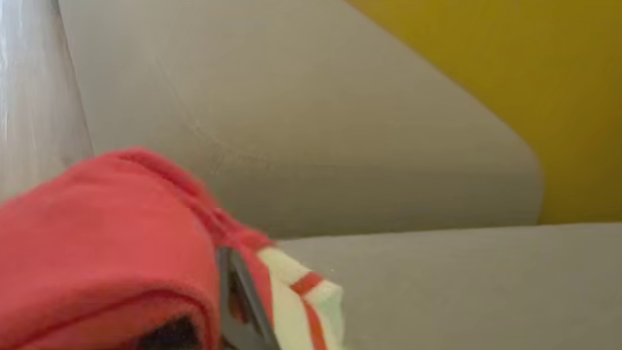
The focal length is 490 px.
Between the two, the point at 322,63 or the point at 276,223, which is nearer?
the point at 276,223

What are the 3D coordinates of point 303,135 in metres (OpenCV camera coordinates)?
(-0.009, -0.040, 0.516)

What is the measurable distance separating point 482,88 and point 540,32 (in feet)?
0.366

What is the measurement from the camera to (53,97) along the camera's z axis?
1029 mm

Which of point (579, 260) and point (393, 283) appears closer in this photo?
point (393, 283)

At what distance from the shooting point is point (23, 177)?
2.577 feet

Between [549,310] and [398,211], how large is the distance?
217 mm

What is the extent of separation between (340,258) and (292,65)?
0.350 metres

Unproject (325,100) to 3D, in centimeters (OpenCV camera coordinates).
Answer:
(1.5, -8.8, 59.4)

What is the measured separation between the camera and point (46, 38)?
124.0cm

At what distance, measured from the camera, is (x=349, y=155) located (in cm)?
53.1

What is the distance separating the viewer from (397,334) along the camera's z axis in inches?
12.03

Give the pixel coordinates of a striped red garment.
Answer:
(48, 292)

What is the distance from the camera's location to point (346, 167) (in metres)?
0.523

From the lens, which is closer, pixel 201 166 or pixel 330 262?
pixel 330 262

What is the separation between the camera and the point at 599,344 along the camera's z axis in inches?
15.02

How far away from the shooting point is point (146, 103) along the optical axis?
539 millimetres

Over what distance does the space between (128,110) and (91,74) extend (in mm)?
252
